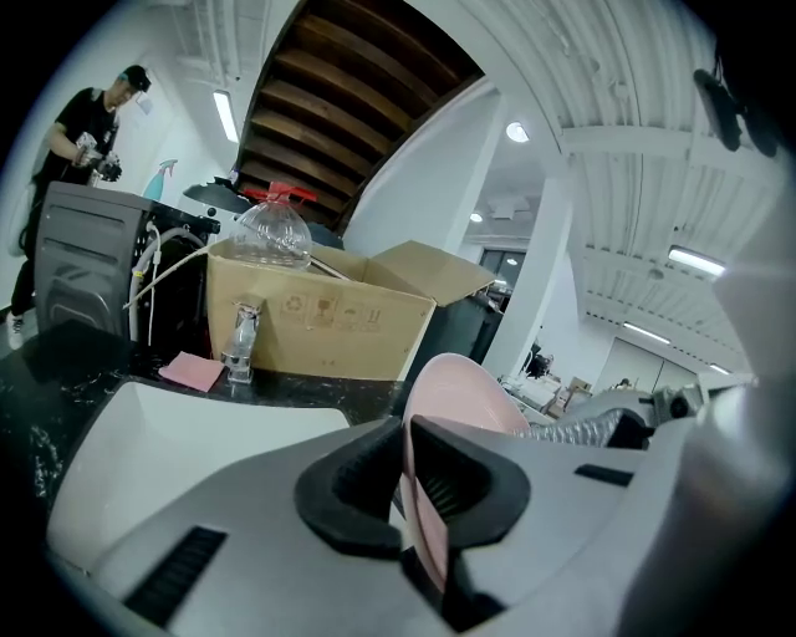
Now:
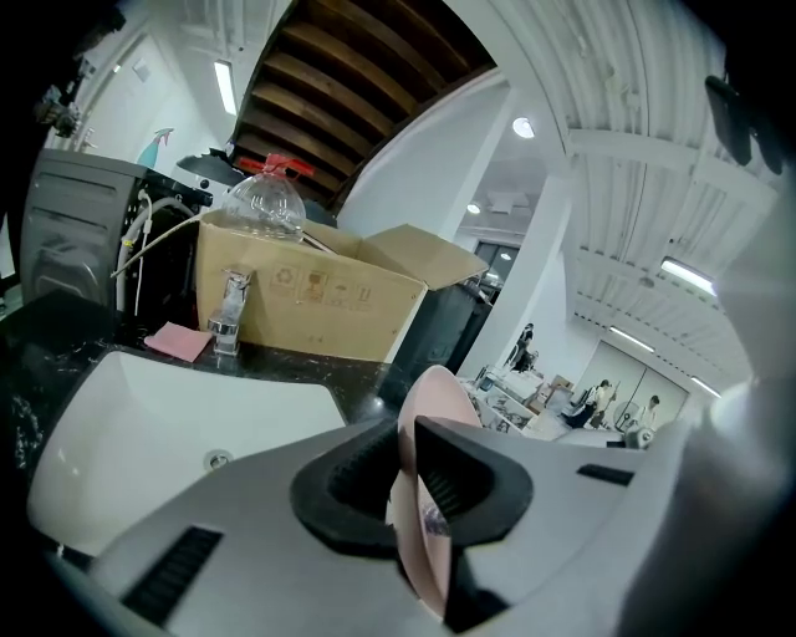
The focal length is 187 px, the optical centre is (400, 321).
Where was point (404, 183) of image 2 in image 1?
[406, 199]
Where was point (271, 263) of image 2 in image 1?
[280, 291]
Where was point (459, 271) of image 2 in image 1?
[466, 285]
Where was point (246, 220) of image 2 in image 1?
[254, 249]
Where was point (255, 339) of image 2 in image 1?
[268, 365]
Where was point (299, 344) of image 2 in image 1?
[311, 368]
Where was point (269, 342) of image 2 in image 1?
[282, 368]
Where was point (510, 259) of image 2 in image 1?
[517, 264]
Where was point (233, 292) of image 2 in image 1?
[244, 323]
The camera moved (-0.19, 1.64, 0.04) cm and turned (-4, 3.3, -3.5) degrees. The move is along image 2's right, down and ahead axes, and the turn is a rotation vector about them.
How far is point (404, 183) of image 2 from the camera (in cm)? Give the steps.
Match in image 1: (406, 199)
Lens distortion: too large to triangulate
Estimated depth ≈ 110.6 cm
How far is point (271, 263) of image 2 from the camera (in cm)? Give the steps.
Match in image 1: (280, 291)
Lens distortion: too large to triangulate
Estimated depth ≈ 31.3 cm
